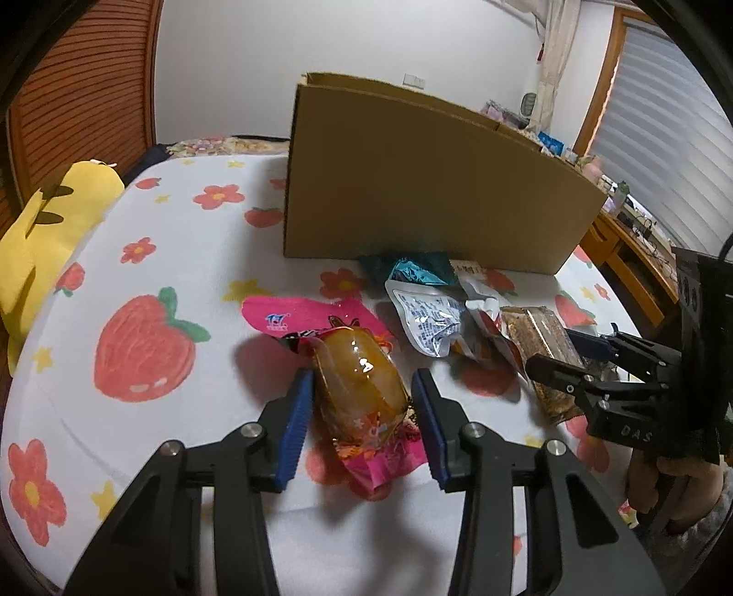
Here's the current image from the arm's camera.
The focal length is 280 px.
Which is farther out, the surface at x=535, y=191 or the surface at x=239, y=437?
the surface at x=535, y=191

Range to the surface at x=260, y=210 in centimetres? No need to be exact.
24 cm

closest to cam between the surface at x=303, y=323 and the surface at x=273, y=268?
the surface at x=303, y=323

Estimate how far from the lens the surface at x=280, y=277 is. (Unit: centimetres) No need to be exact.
19 cm

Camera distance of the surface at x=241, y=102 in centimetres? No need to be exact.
144 cm

